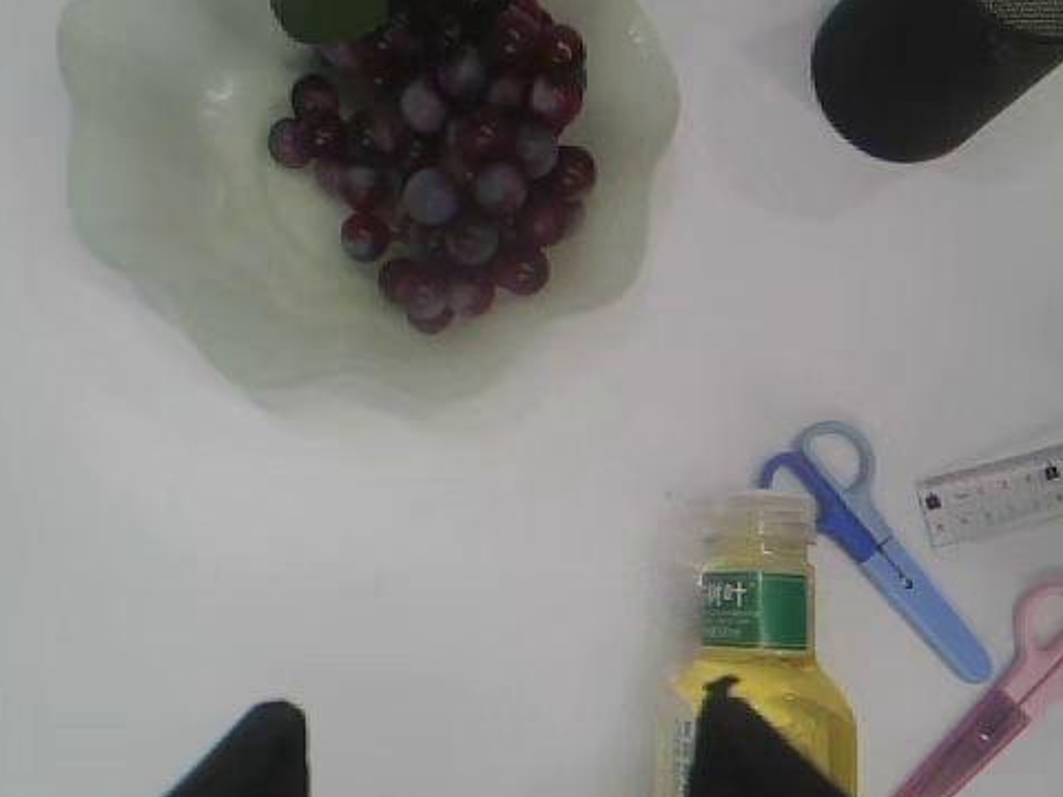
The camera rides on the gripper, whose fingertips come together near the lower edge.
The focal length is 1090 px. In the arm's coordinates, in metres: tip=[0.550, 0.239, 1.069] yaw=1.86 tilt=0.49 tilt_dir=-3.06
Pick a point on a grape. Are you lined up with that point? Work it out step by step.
Grape: at (428, 195)
Spot straight below the gripper: (403, 661)
Offset right in the image ~ 0.003 m
Offset up in the image ~ 0.161 m
Image right, in the arm's axes = (cos(yaw), sin(yaw)) = (cos(1.86), sin(1.86)) = (-0.285, 0.958)
Image up, in the arm's axes = (-sin(yaw), cos(yaw)) = (-0.958, -0.285)
Move = offset right * image right + offset up * image up = 0.003 * (-0.285, 0.958) + 0.161 * (-0.958, -0.285) = (-0.155, -0.043) m
Goal = tip + move = (0.550, 0.239) + (-0.155, -0.043) = (0.395, 0.196) m
Length of the move = sqrt((-0.155)**2 + (-0.043)**2) = 0.161 m
Lined up (within 0.02 m)? 0.161 >= 0.02, so no
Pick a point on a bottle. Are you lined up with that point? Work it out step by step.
Bottle: at (758, 576)
Spot straight below the gripper: (403, 661)
Offset right in the image ~ 0.126 m
Offset up in the image ~ 0.034 m
Image right, in the arm's axes = (cos(yaw), sin(yaw)) = (cos(1.86), sin(1.86)) = (-0.285, 0.958)
Image up, in the arm's axes = (-sin(yaw), cos(yaw)) = (-0.958, -0.285)
Move = offset right * image right + offset up * image up = 0.126 * (-0.285, 0.958) + 0.034 * (-0.958, -0.285) = (-0.068, 0.111) m
Goal = tip + move = (0.550, 0.239) + (-0.068, 0.111) = (0.482, 0.350) m
Length of the move = sqrt((-0.068)**2 + 0.111**2) = 0.130 m
Lined up (within 0.02 m)? 0.130 >= 0.02, so no
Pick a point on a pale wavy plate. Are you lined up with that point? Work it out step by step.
Pale wavy plate: at (222, 233)
Spot straight below the gripper: (403, 661)
Offset right in the image ~ -0.074 m
Offset up in the image ~ 0.165 m
Image right, in the arm's axes = (cos(yaw), sin(yaw)) = (cos(1.86), sin(1.86)) = (-0.285, 0.958)
Image up, in the arm's axes = (-sin(yaw), cos(yaw)) = (-0.958, -0.285)
Move = offset right * image right + offset up * image up = -0.074 * (-0.285, 0.958) + 0.165 * (-0.958, -0.285) = (-0.137, -0.118) m
Goal = tip + move = (0.550, 0.239) + (-0.137, -0.118) = (0.413, 0.121) m
Length of the move = sqrt((-0.137)**2 + (-0.118)**2) = 0.181 m
Lined up (within 0.02 m)? 0.181 >= 0.02, so no
